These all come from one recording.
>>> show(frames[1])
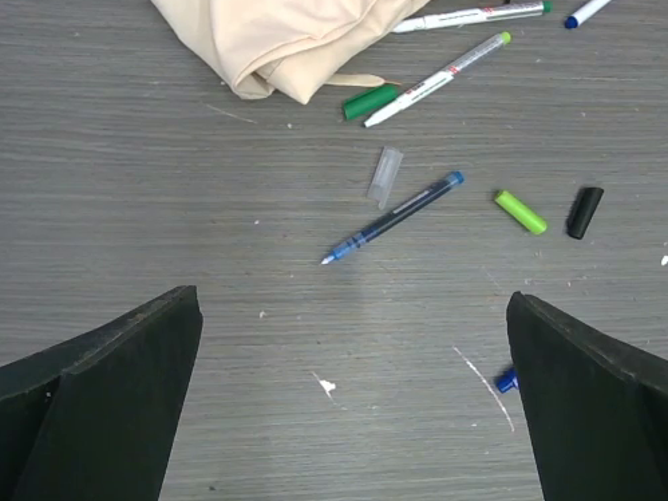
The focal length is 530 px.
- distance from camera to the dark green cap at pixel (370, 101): 37 cm
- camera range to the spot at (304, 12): 33 cm
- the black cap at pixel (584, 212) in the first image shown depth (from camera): 38 cm
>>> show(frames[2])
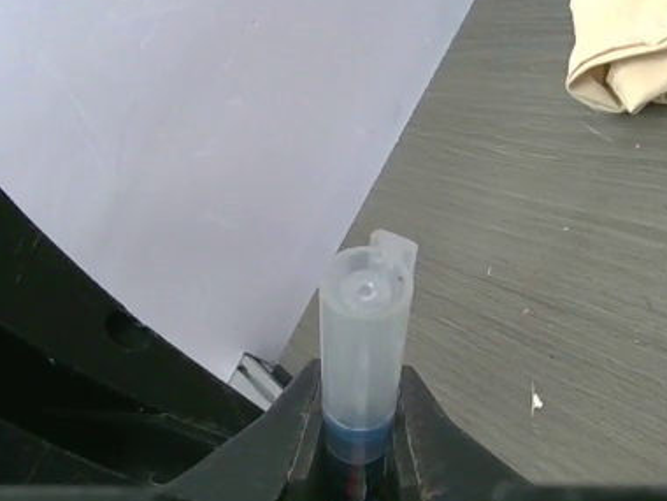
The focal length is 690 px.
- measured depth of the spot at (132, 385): 13 cm
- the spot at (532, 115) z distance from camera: 56 cm
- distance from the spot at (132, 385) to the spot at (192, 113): 59 cm
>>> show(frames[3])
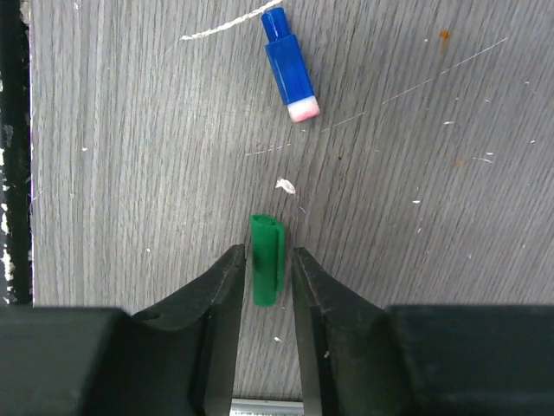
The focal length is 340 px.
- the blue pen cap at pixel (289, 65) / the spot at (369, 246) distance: 9 cm
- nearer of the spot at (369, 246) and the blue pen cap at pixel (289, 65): The blue pen cap at pixel (289, 65)
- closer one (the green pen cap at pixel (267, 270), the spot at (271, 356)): The green pen cap at pixel (267, 270)
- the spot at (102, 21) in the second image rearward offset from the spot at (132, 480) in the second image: 51 cm
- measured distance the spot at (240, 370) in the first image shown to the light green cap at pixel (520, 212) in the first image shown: 23 cm
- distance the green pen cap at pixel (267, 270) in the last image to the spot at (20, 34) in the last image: 14 cm
